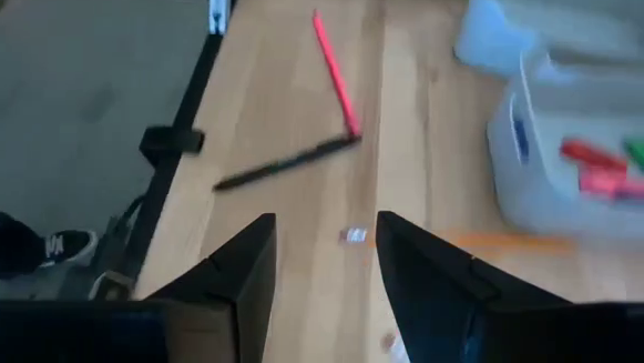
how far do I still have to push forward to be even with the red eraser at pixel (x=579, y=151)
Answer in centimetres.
Approx. 20 cm.
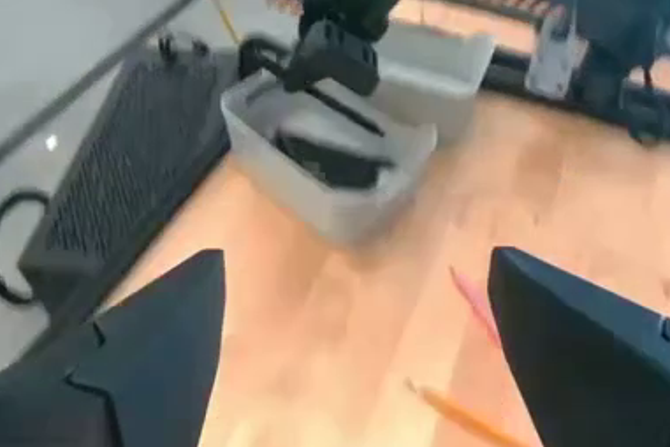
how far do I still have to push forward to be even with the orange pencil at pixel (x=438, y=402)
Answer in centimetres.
Approx. 27 cm.
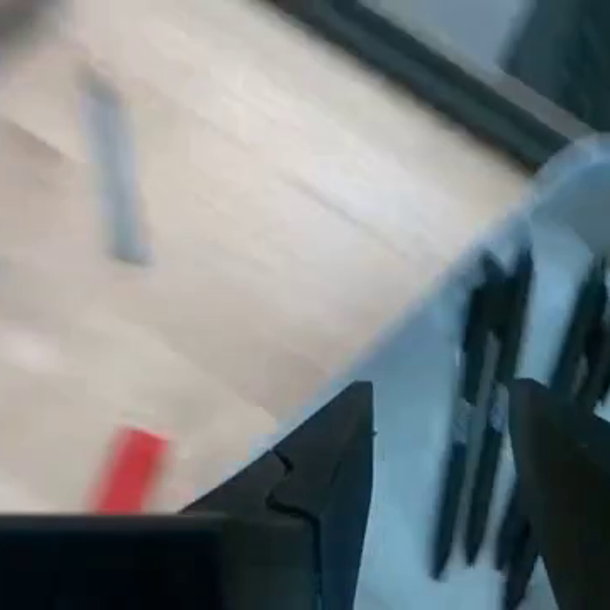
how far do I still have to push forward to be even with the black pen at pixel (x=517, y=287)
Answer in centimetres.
Approx. 14 cm.
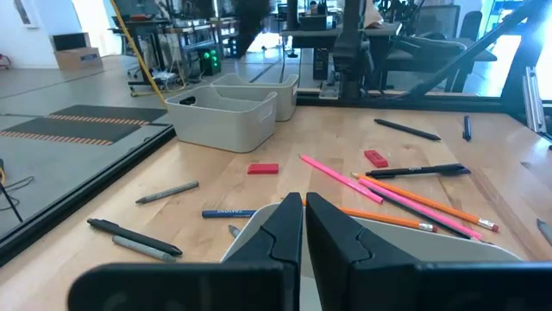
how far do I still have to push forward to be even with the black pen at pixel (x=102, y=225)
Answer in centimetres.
Approx. 19 cm.
